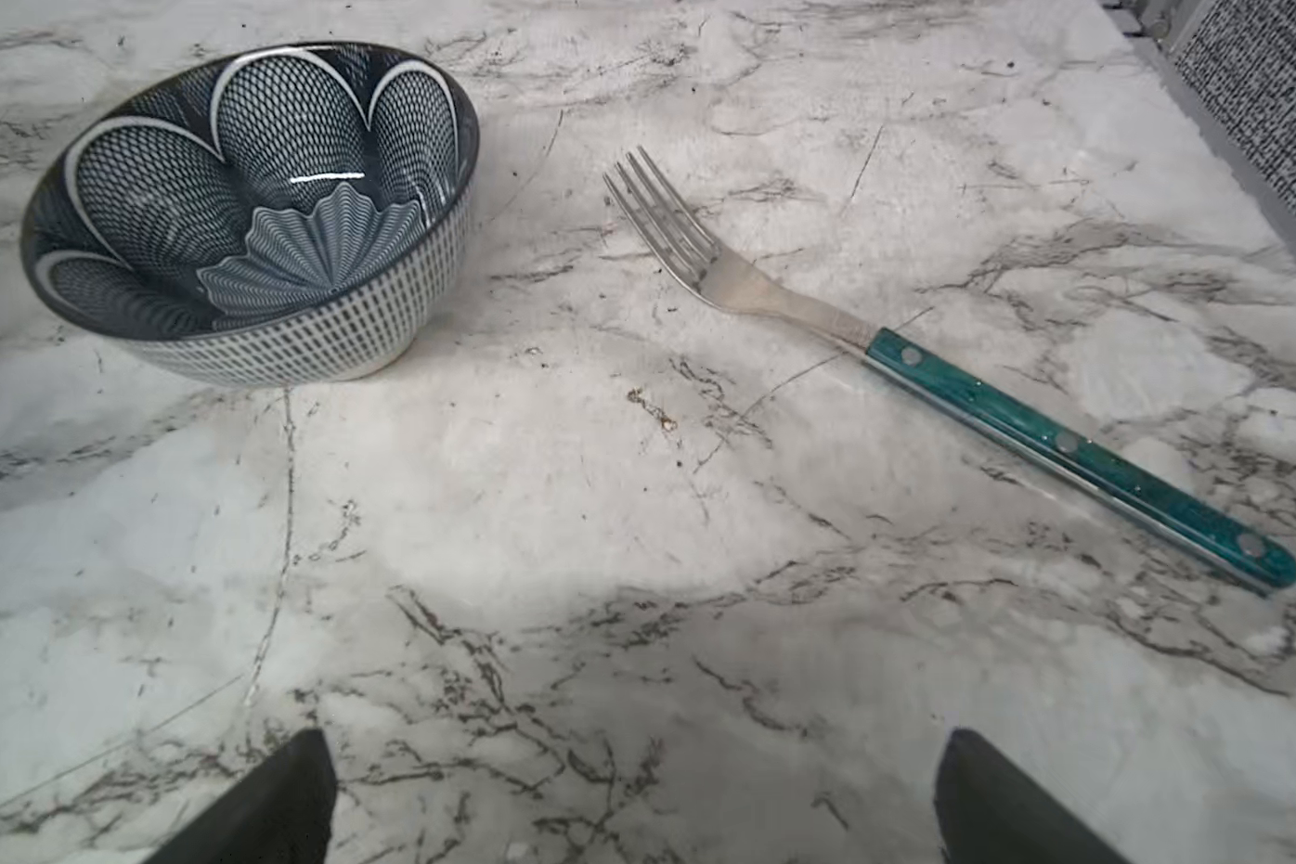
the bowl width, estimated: 0.112 metres
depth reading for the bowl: 0.205 metres
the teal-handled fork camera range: 0.225 metres
